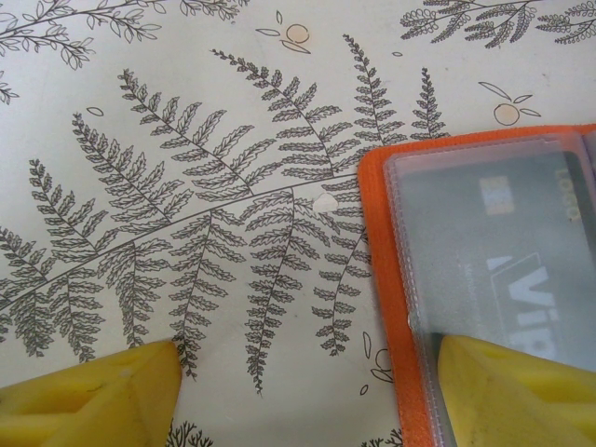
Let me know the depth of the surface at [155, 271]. 0.101 m
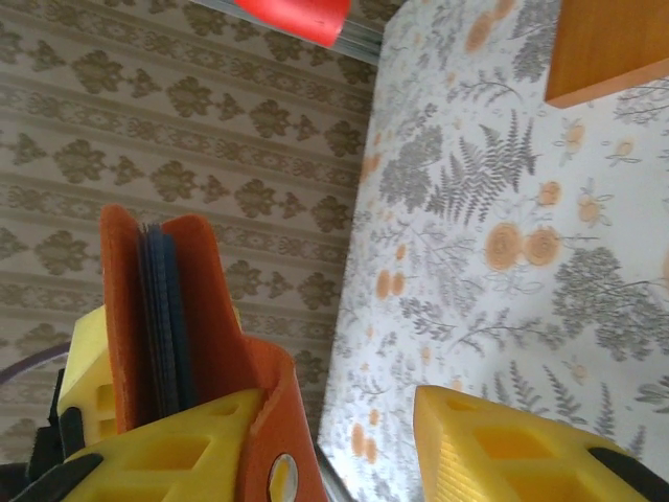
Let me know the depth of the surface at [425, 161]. 0.481 m
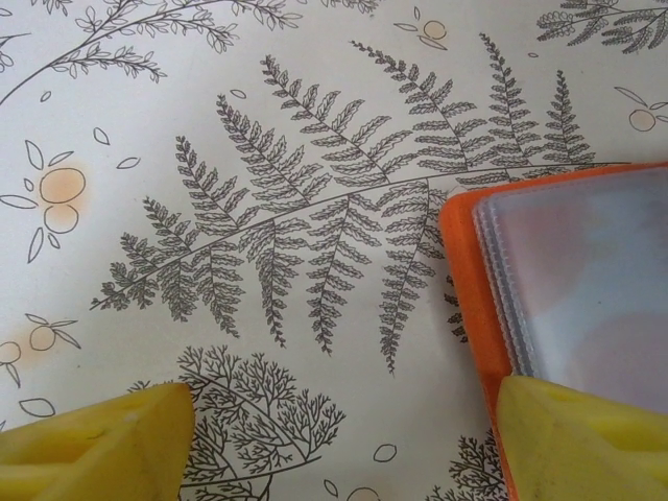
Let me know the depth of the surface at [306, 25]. 0.132 m
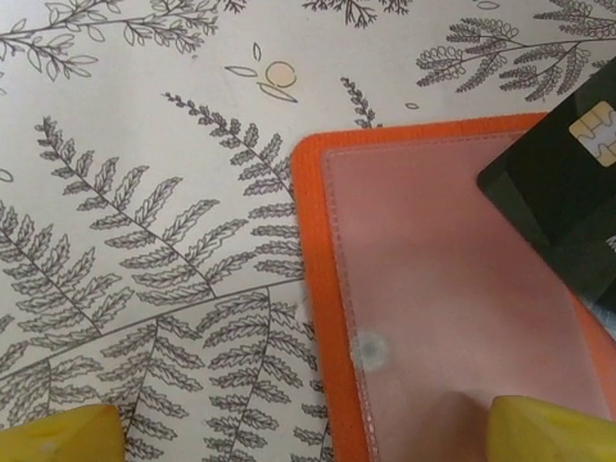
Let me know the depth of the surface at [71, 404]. 0.099 m
